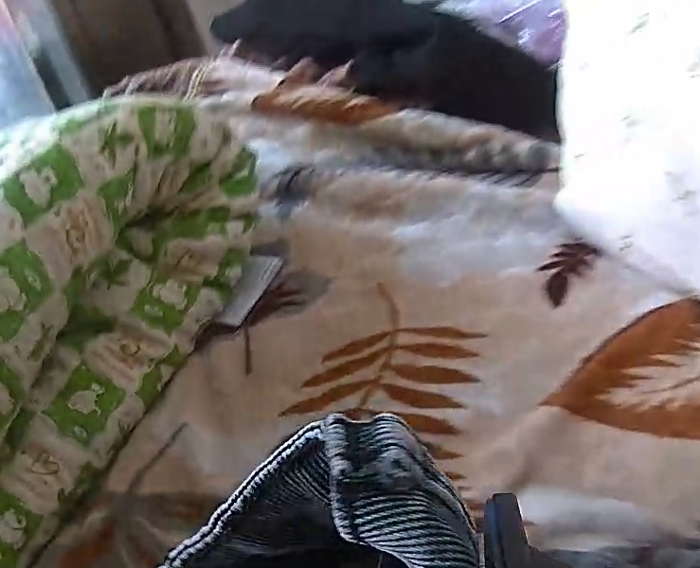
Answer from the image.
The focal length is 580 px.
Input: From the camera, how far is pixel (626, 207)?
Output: 309 millimetres.
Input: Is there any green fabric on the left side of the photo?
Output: Yes, there is.
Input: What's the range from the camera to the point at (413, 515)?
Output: 100 millimetres.
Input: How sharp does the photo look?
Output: Somewhat soft and blurry.
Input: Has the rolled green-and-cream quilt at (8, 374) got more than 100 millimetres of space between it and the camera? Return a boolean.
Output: True
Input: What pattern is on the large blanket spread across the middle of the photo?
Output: It has brown and orange leaves on a pale peach and cream background.
